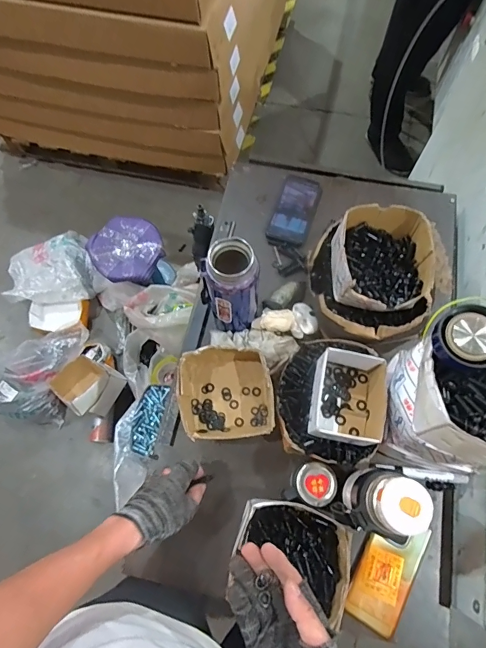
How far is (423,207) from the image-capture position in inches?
31.86

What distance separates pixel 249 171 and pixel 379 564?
768 millimetres

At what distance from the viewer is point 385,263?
65.8 cm

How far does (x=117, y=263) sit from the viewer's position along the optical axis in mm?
1185

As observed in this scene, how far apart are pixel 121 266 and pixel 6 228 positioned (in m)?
0.805

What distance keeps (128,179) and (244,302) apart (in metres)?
1.300

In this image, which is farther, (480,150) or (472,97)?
(472,97)

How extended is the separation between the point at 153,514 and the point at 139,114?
1.326 metres

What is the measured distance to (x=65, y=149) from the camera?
1564mm

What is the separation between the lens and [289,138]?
1.723 meters

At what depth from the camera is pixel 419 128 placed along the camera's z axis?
5.558 ft

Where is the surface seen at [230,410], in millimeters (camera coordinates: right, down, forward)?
(-22, 147, 653)

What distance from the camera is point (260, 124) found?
1.777 meters

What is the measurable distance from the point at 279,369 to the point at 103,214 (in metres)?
1.408

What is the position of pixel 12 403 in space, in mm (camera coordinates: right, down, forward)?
(-704, 244, 1176)

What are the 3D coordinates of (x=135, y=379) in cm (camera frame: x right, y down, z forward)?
(-34.5, 17.9, 123.6)

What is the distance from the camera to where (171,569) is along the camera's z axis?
589 mm

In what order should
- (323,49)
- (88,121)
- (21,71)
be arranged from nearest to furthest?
(21,71)
(88,121)
(323,49)

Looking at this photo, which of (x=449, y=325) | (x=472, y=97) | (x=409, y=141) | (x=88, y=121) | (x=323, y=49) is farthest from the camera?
(x=323, y=49)

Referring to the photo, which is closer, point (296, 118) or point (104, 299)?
point (104, 299)

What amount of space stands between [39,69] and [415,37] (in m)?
1.198

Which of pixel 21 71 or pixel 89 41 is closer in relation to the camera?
pixel 89 41

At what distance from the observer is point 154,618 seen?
47.3cm
